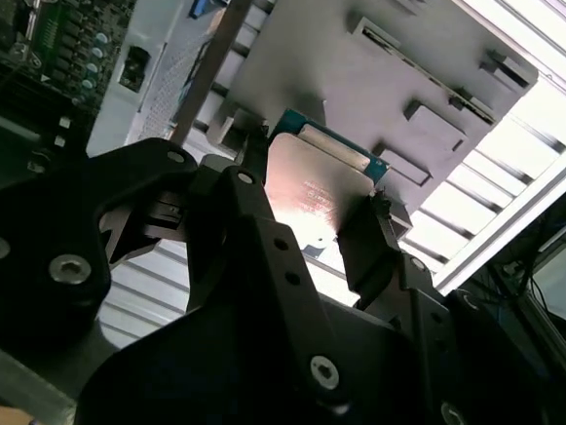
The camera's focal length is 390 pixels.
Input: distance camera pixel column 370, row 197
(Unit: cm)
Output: about 14.8 centimetres
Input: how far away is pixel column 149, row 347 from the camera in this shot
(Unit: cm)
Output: about 6.2 centimetres
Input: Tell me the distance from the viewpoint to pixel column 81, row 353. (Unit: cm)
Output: about 6.2 centimetres
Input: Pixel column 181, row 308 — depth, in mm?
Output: about 492 millimetres
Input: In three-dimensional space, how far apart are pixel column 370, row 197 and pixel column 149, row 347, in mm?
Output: about 106 millimetres
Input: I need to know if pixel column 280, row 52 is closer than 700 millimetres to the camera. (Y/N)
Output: Y
